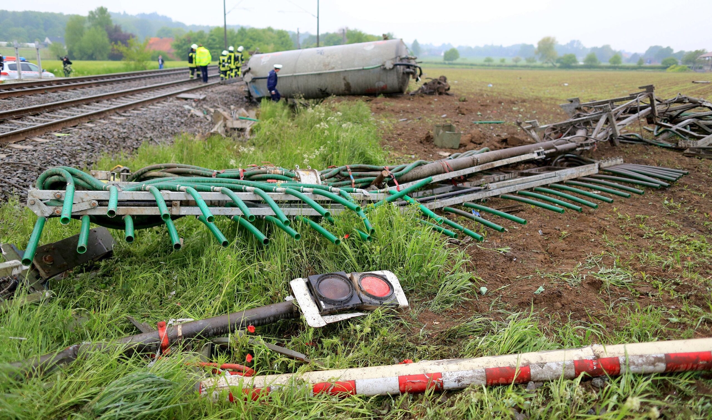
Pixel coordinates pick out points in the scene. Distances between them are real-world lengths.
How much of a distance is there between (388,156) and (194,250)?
4000 millimetres

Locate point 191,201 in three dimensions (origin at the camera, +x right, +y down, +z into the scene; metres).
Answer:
(-1.39, -0.07, 3.41)

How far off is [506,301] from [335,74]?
34.8 ft

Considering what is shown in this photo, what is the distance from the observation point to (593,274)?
321cm

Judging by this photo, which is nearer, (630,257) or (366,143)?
(630,257)

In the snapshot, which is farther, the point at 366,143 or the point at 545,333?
the point at 366,143

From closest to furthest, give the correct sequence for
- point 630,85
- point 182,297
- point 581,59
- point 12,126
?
1. point 182,297
2. point 12,126
3. point 630,85
4. point 581,59

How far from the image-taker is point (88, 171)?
5.81m

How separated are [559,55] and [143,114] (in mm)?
43708

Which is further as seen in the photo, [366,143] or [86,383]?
[366,143]

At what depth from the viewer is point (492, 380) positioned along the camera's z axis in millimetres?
2145

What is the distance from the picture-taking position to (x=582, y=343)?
8.09ft

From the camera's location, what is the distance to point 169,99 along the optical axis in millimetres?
13055

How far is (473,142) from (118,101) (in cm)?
1011

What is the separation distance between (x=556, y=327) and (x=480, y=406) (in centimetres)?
93

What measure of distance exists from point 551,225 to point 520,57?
56.9 meters

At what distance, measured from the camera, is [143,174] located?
430 cm

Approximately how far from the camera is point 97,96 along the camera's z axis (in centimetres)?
1133

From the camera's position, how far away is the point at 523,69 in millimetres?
32688

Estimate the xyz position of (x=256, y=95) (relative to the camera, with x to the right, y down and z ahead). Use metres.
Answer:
(-3.41, -3.91, 13.84)

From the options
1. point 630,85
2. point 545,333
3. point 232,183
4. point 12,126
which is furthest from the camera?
point 630,85

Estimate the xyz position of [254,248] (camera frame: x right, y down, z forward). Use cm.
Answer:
(-88, 33, 349)

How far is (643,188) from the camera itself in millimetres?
5309
